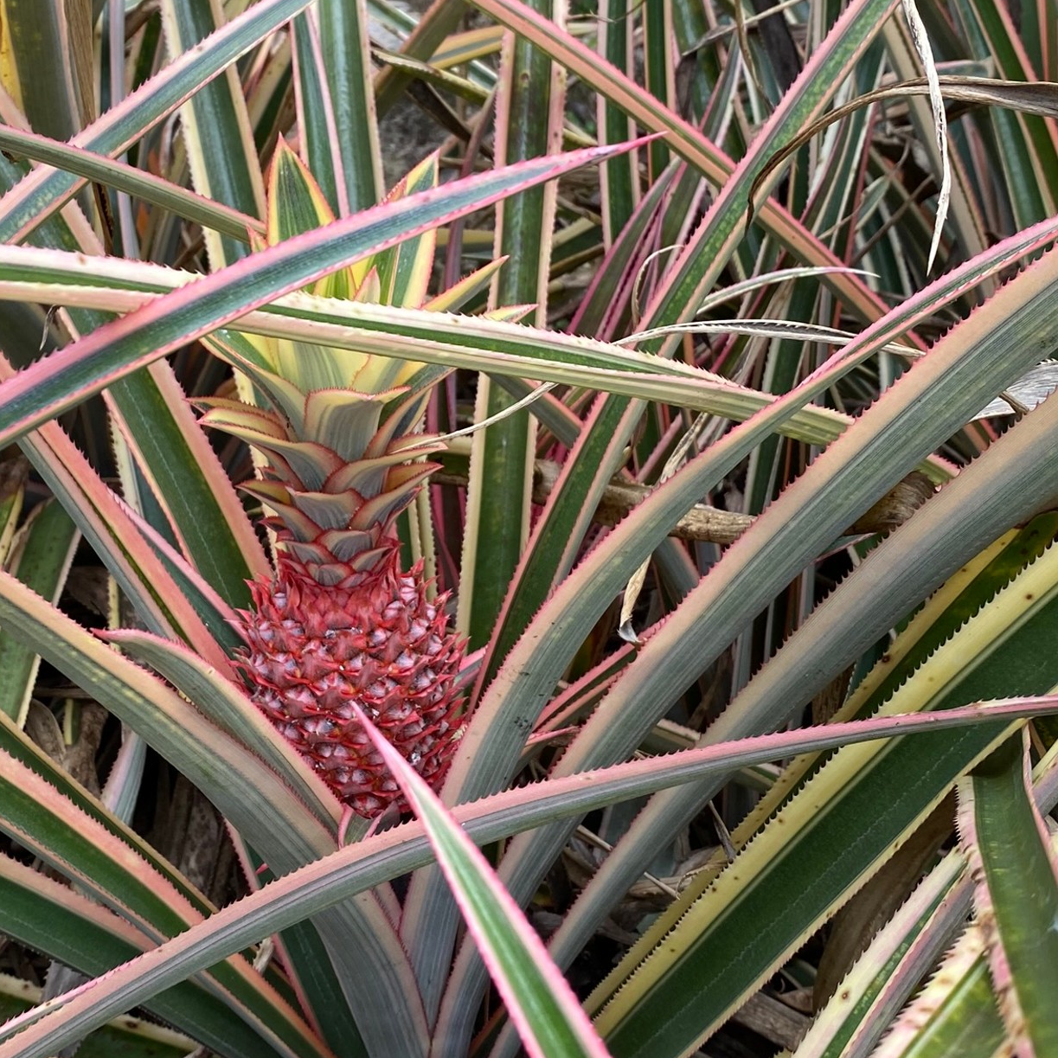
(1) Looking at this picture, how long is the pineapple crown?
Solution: 17.6 cm
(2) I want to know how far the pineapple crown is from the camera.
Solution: 71.3 cm
